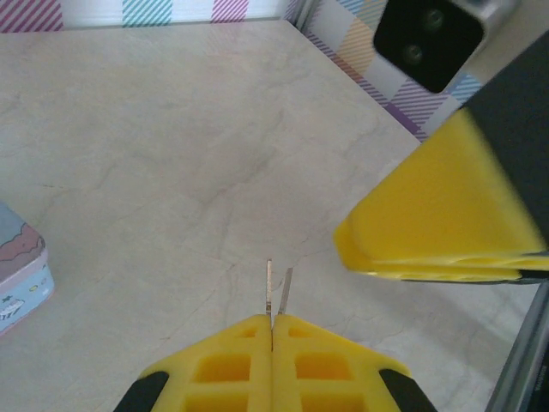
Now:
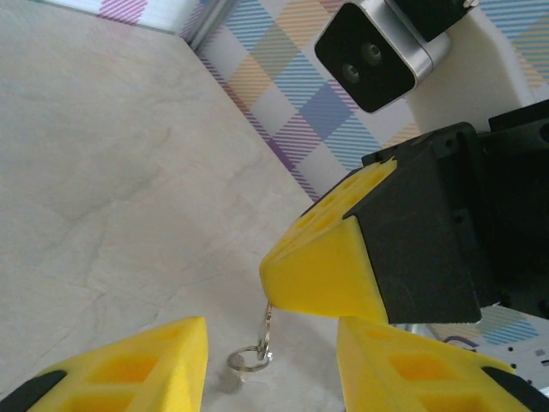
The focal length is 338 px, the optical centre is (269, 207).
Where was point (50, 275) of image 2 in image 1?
[192, 249]
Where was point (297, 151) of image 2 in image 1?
[420, 111]
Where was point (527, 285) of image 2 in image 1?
moved
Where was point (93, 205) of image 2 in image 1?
[220, 189]
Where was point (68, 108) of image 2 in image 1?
[194, 109]
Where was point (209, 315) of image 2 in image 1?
[331, 283]
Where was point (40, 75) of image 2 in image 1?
[171, 86]
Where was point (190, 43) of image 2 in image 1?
[295, 23]
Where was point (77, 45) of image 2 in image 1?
[197, 53]
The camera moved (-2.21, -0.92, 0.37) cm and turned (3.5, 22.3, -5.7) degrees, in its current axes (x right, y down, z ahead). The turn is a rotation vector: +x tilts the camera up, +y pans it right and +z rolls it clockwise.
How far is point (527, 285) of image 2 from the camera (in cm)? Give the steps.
Match in image 1: it moved, so can't triangulate
Depth by eye ≈ 10.8 cm
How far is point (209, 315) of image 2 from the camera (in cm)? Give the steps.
Match in image 1: (331, 283)
Lens distortion: small
Without the rotation = (331, 283) rotated by (-3.5, -22.3, 5.7) degrees = (189, 305)
Disparity in x = 189 - 209 = -20 px
Pixels from centre = 189 - 269 = -80 px
Depth = (focal length × move right - pixels from centre × move ahead) / disparity = (338 × (-2.21) - (-80) × 0.37) / (-20) = (-746.98 - (-29.6)) / (-20) = -717.38 / (-20) = 35.9 cm
